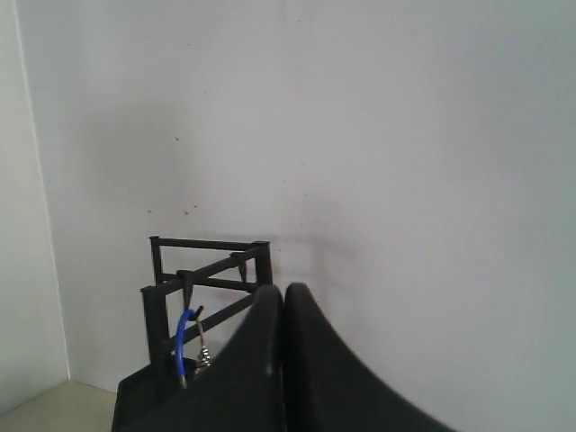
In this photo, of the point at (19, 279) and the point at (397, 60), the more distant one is the point at (19, 279).
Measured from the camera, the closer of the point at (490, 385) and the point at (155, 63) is the point at (490, 385).
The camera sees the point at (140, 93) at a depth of 83.6cm.
